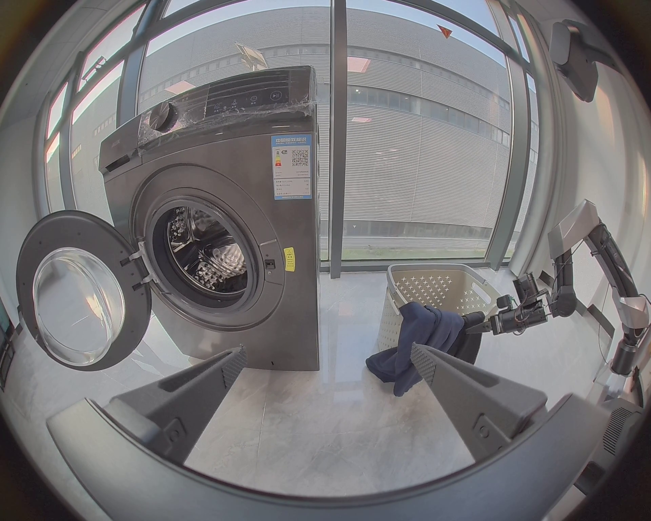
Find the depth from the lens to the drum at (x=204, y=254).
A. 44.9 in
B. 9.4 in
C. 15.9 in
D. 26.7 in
D.
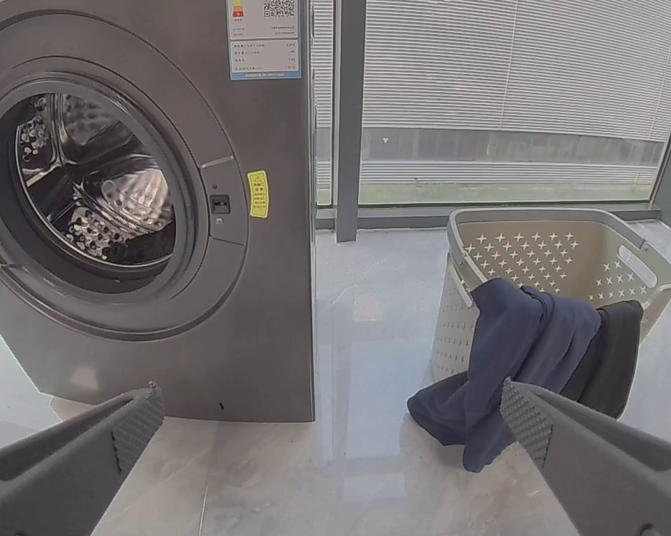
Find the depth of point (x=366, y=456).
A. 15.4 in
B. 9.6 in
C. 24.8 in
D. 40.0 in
C.
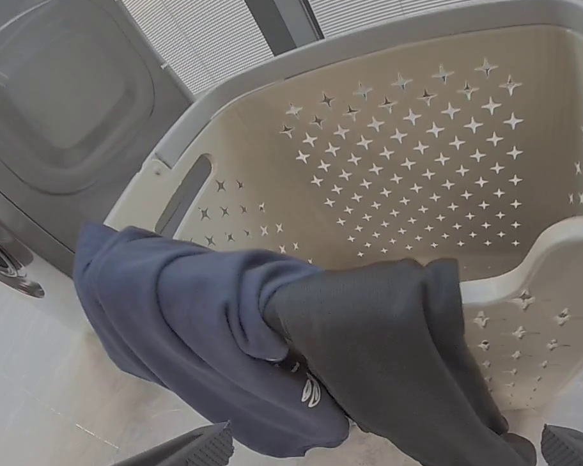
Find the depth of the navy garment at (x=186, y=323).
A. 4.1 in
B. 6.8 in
B.
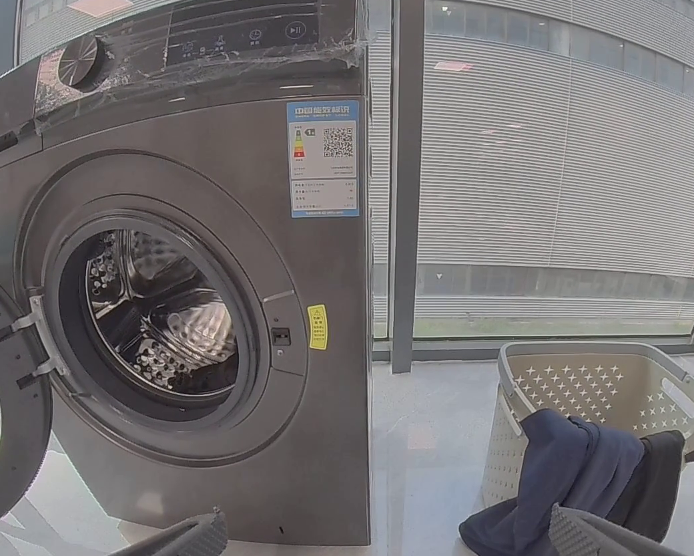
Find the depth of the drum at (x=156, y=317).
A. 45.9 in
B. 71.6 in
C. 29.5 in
C.
